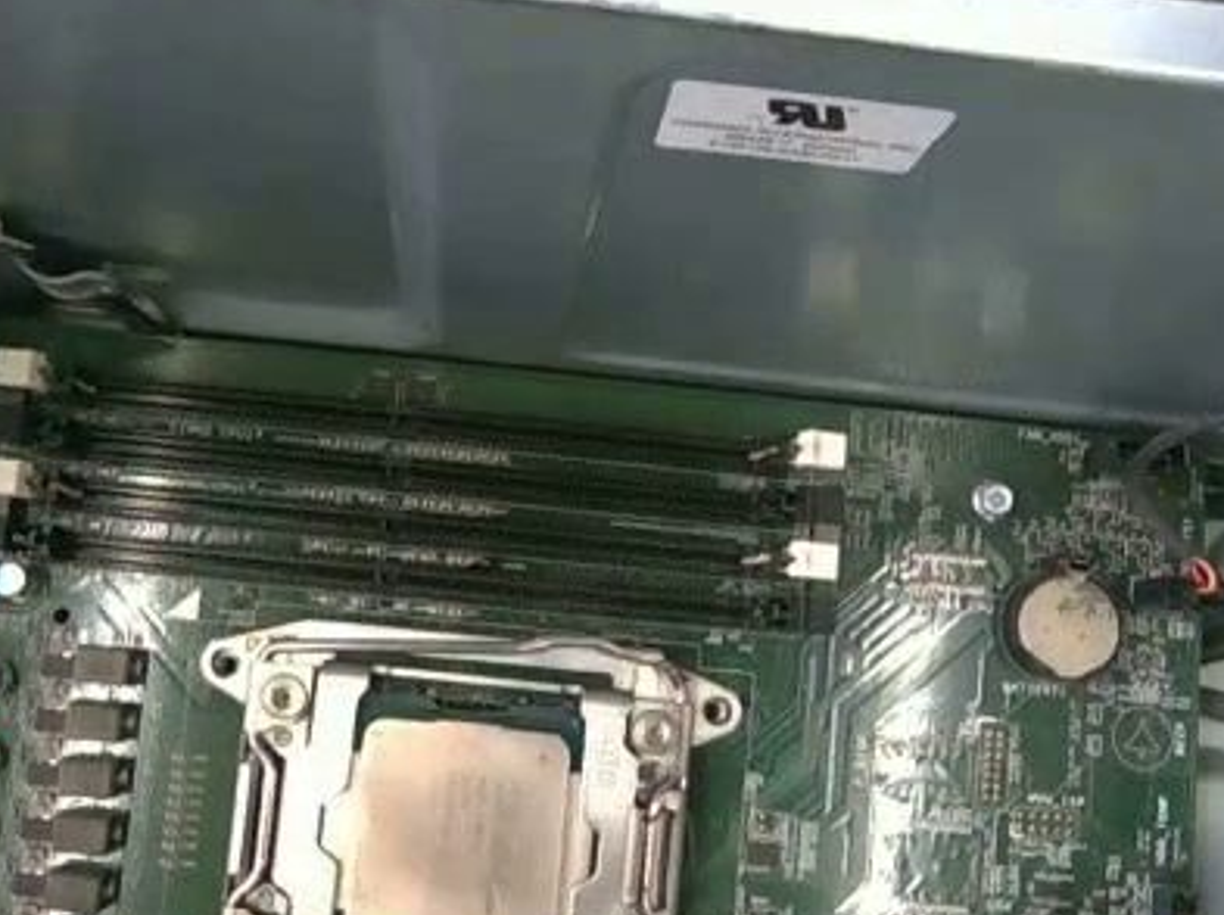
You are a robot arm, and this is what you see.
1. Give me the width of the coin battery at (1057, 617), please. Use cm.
2.3
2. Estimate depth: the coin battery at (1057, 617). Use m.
0.237
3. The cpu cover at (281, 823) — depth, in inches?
8.9
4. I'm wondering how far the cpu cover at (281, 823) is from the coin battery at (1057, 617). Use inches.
6.0
